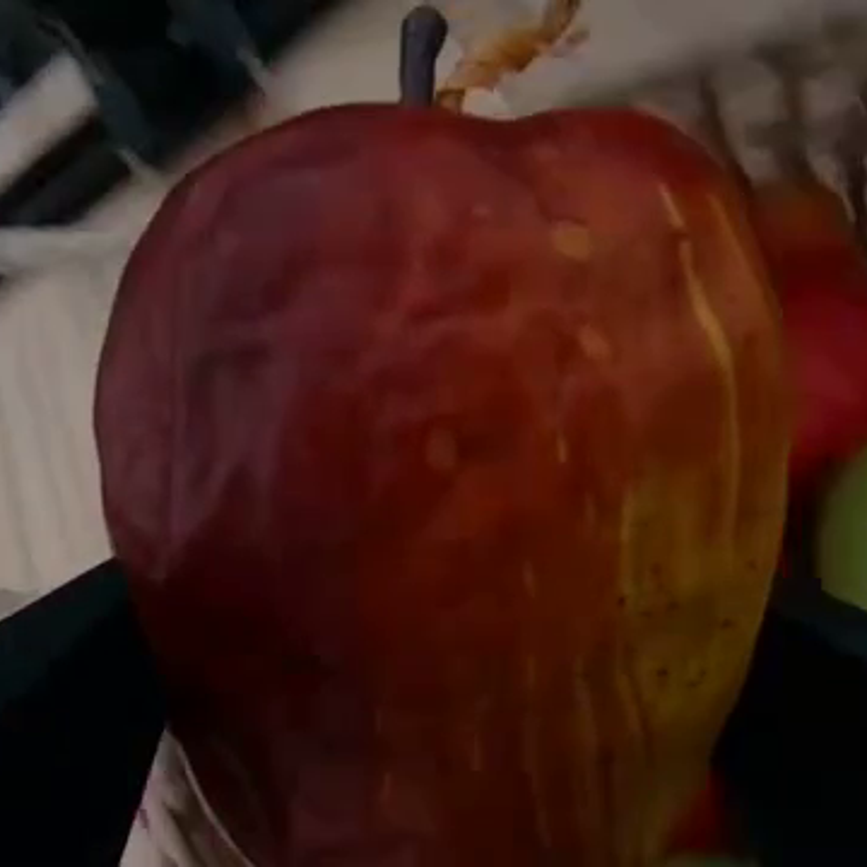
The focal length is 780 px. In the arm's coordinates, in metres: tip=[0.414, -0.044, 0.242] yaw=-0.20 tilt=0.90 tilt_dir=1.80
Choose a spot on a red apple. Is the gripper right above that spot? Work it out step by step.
Red apple: at (444, 485)
Spot straight below the gripper: (437, 578)
Error right in the picture ≈ 0.019 m
Error up in the picture ≈ -0.006 m, after correcting for the viewing angle (in raw pixels, the point is above the landing spot)
Picture right, in the arm's axes = (cos(yaw), sin(yaw)) = (cos(-0.20), sin(-0.20)) = (0.980, -0.199)
Picture up, in the arm's axes = (-sin(yaw), cos(yaw)) = (0.199, 0.980)
Move = error right · picture right + error up · picture up = 0.019 · (0.980, -0.199) + (-0.006) · (0.199, 0.980) = (0.017, -0.010) m
Target = tip + move = (0.414, -0.044) + (0.017, -0.010) = (0.431, -0.054) m
Distance to move = √(0.017² + (-0.010)²) = 0.01972 m
Lined up (within 0.02 m)? 0.01972 < 0.02, so yes
